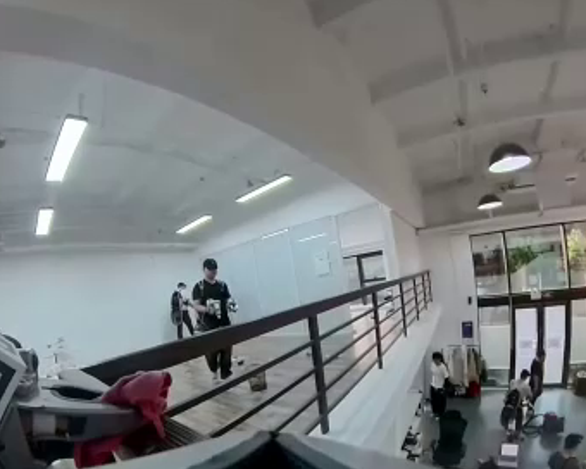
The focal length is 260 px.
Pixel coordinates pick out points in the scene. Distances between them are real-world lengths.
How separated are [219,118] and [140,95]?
1.13 meters

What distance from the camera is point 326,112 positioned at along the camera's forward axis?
2.38 meters

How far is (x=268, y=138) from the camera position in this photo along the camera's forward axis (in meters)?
4.40

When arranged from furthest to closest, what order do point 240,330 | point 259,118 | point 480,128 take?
point 480,128
point 259,118
point 240,330

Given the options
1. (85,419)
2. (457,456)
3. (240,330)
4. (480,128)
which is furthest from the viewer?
(480,128)

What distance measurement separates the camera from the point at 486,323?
5760mm

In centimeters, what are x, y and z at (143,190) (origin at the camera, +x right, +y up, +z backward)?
(-306.1, 103.8, -509.2)

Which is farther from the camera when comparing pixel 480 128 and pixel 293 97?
pixel 480 128

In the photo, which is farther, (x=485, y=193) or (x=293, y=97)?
(x=485, y=193)

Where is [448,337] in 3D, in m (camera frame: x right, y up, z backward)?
(4.223, -2.514, -6.024)

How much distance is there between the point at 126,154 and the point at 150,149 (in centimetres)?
40.5

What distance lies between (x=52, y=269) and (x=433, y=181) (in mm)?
9112

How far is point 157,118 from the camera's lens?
329.2cm

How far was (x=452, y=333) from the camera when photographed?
6.00m

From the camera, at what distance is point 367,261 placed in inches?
308.94

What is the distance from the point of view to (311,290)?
16.740ft

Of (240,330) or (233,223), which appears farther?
(233,223)

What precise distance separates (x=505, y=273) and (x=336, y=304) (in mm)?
6491

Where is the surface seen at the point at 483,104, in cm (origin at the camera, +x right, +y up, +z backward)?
(298.5, 222.9, -367.8)

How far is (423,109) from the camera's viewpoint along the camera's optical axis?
3.96 meters

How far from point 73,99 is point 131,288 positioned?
4539mm

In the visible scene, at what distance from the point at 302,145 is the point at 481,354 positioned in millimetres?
7160

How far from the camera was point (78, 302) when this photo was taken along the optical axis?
4554 mm
